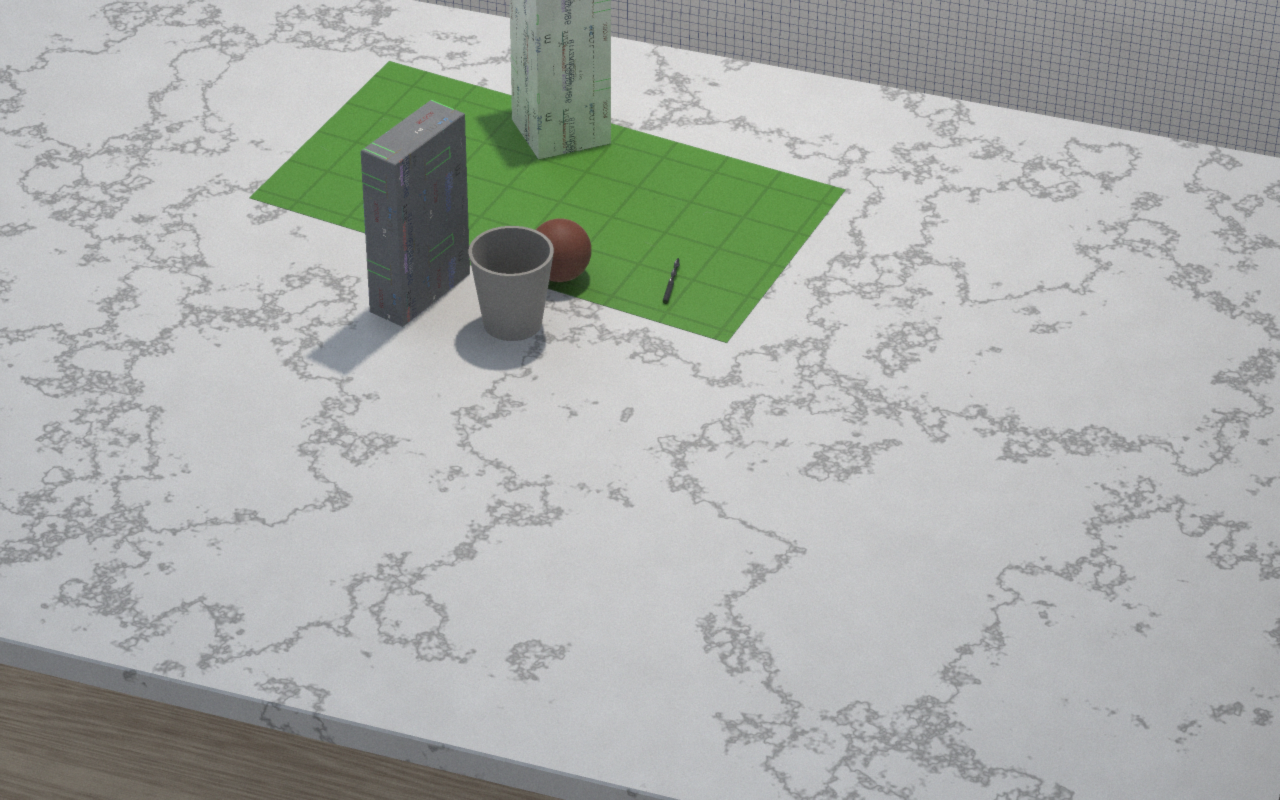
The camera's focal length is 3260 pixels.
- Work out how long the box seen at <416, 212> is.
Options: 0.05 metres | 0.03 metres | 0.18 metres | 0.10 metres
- 0.18 metres
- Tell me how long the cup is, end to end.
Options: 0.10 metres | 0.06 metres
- 0.10 metres
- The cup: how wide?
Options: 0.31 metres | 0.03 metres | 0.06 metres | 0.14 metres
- 0.06 metres
